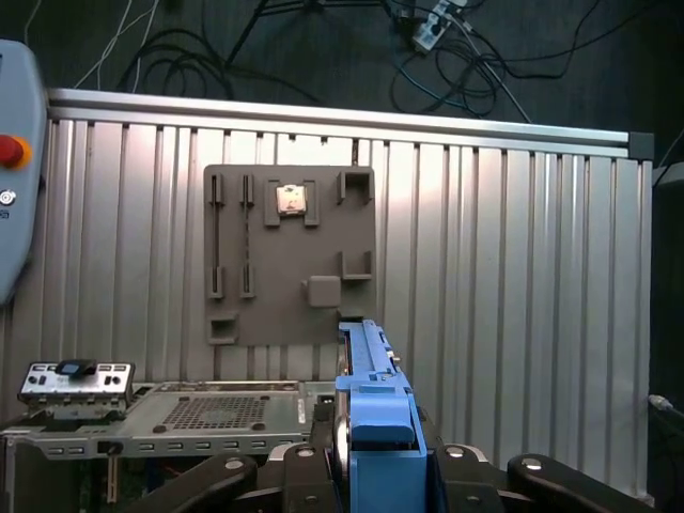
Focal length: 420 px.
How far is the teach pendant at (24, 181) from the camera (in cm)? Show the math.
Actual span: about 25.1 cm
Edge pixels: (24, 46), (24, 273)
Span in the image = 273 - 46 = 227 px
Depth = focal length * actual span / span in the image = 420 * 25.1 / 227 = 46.4 cm
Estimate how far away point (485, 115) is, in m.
1.448
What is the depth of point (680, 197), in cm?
153.2
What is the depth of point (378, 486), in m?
0.109
